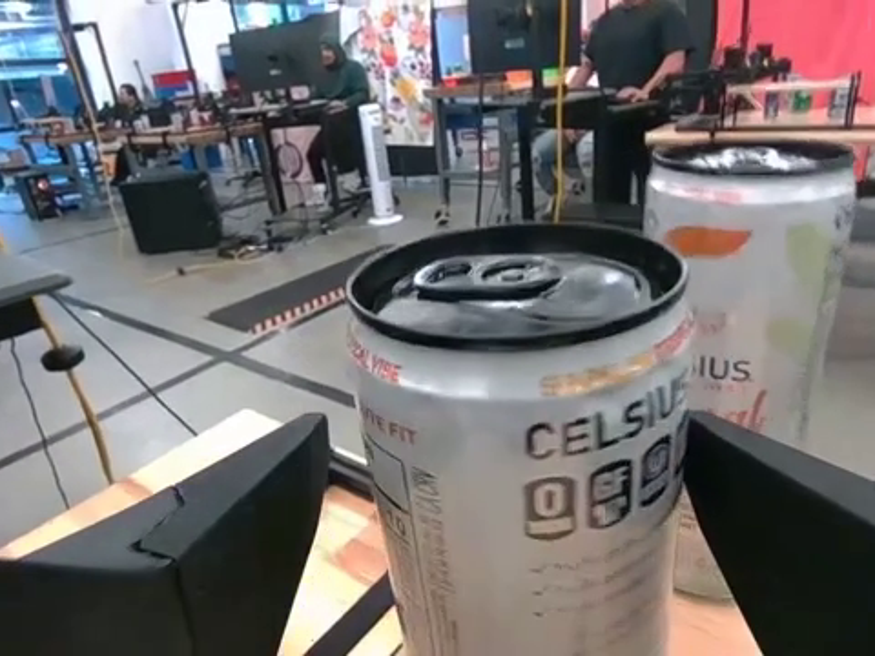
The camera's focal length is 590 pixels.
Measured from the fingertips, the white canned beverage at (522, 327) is 34 millimeters away.
